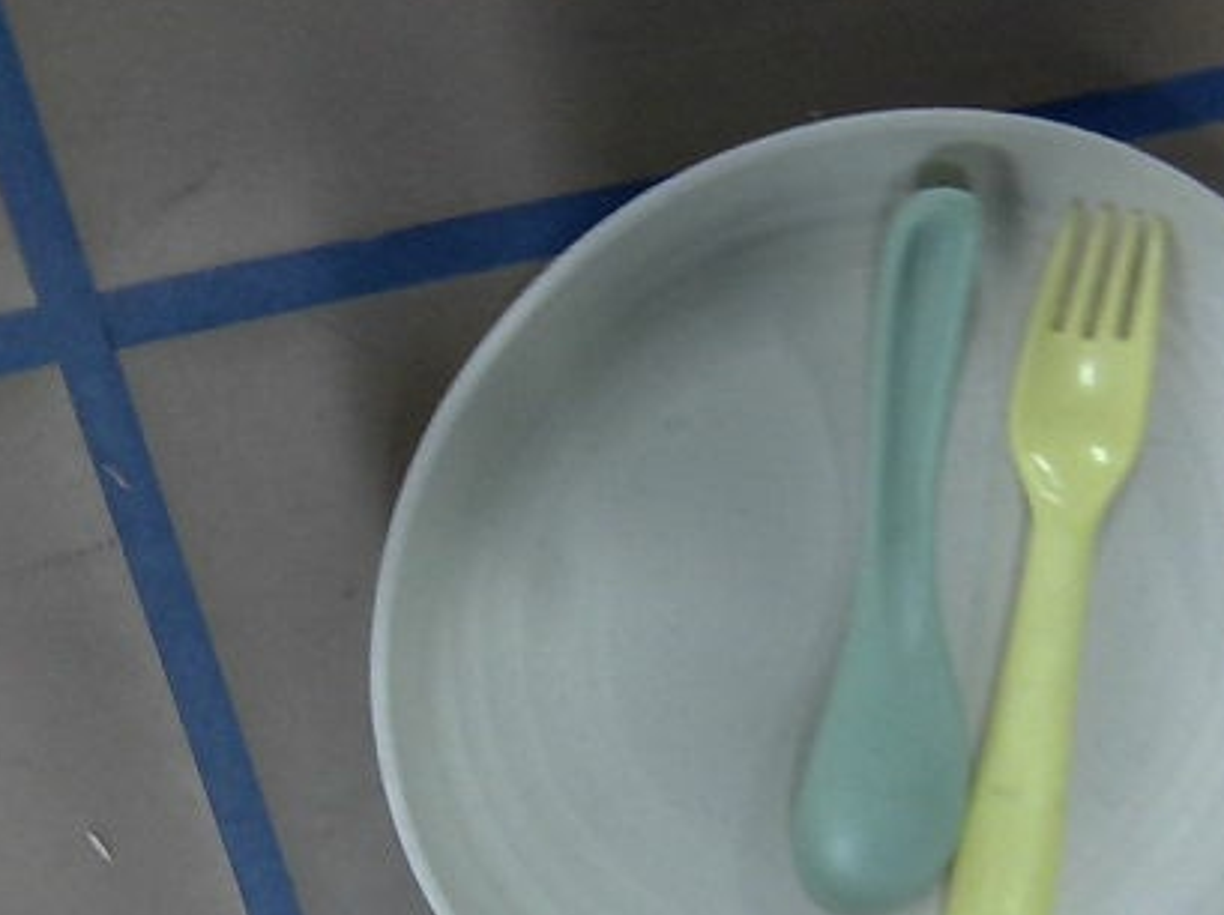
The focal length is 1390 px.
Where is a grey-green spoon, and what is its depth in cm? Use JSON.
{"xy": [884, 781], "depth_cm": 28.4}
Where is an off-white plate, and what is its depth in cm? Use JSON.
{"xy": [617, 563], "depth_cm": 26.9}
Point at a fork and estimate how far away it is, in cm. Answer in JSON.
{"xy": [1075, 417], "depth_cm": 26.0}
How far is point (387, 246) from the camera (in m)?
0.245
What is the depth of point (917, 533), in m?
0.276
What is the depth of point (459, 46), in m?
0.238
